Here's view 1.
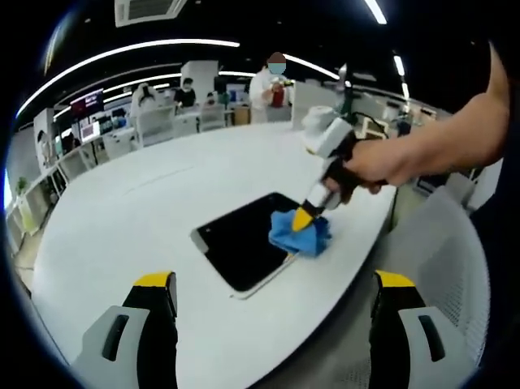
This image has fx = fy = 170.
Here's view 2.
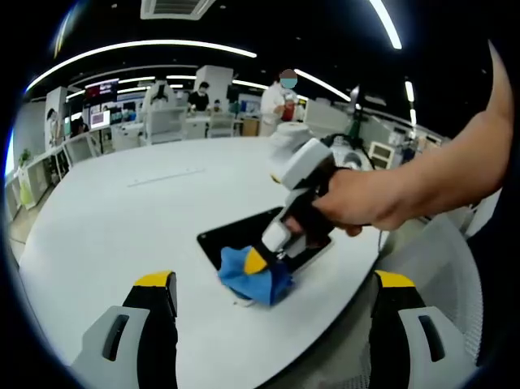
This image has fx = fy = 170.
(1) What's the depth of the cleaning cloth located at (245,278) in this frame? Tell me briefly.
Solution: It's 21.3 cm away.
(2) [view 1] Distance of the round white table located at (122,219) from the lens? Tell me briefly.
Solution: Roughly 30.6 cm.
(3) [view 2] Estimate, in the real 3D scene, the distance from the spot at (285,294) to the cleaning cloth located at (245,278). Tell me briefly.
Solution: I get 6.4 cm.
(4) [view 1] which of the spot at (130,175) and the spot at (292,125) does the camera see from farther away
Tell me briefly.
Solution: The spot at (292,125) sits farther back.
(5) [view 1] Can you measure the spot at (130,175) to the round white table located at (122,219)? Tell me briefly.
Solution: Estimated: 31.4 cm.
